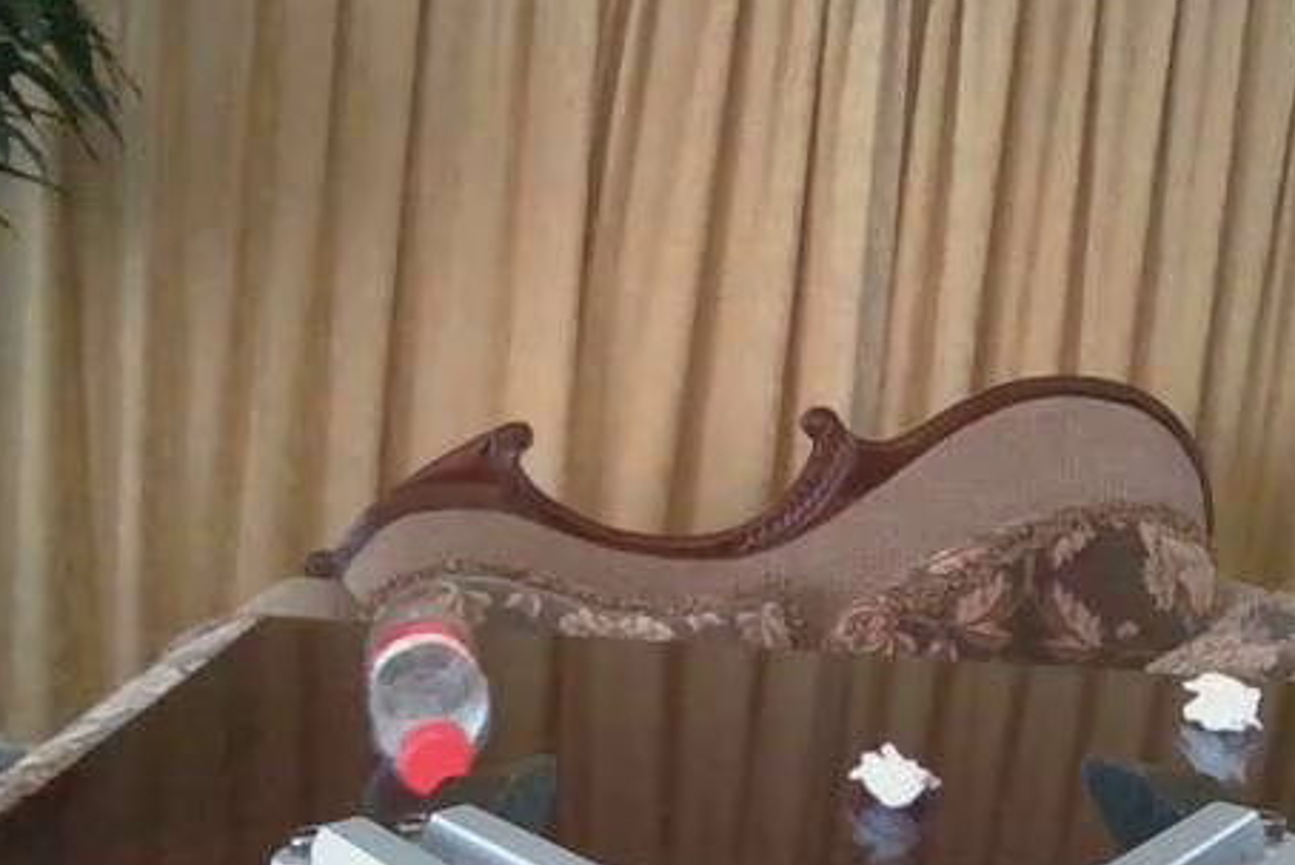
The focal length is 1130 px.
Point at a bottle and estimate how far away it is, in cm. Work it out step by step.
Pixel: (429, 692)
Edge pixels: (369, 709), (492, 709)
Apparent size = 492 - 369 = 123 px
Actual size ≈ 6.1 cm
Distance = focal length · actual size / apparent size = 1130 · 6.1 / 123 = 56.0 cm
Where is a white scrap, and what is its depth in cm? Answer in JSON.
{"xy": [894, 777], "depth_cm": 60.4}
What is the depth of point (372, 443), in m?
2.463
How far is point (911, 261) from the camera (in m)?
2.629
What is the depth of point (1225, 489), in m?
2.815
